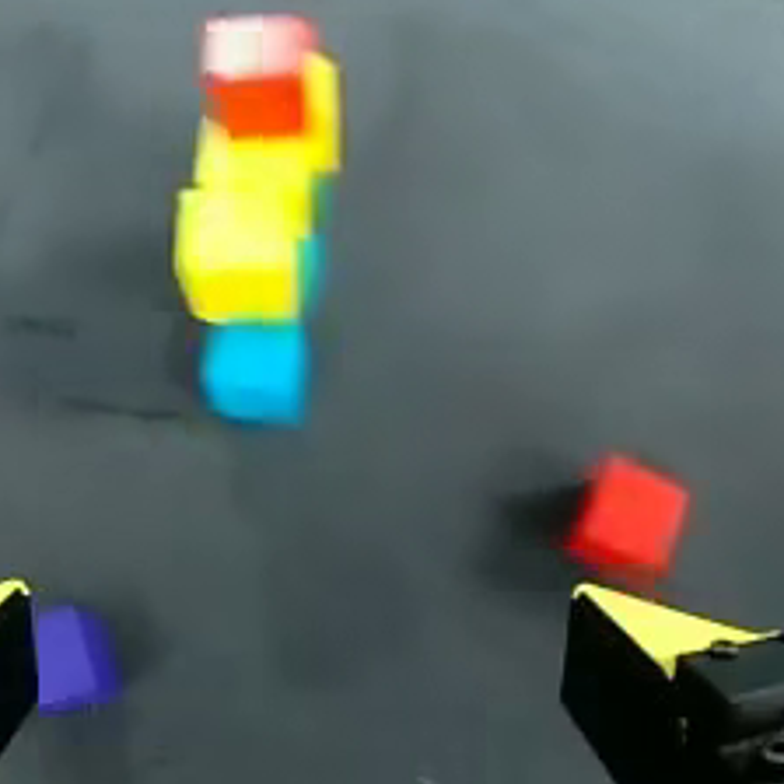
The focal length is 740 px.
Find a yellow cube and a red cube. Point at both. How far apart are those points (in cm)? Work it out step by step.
Yellow cube: at (236, 239), depth ≈ 21.7 cm
Red cube: at (631, 512), depth ≈ 22.3 cm
Offset in the image plane ≈ 15.7 cm
Depth offset = 22.3 − 21.7 = 0.6 cm
Total distance = √(offset in the image plane² + depth offset²) = √(15.7² + 0.6²) = 15.7 cm
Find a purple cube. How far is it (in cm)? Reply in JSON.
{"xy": [71, 635], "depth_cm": 22.0}
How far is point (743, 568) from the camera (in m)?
0.234
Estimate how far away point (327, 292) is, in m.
0.310
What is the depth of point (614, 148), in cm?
33.6
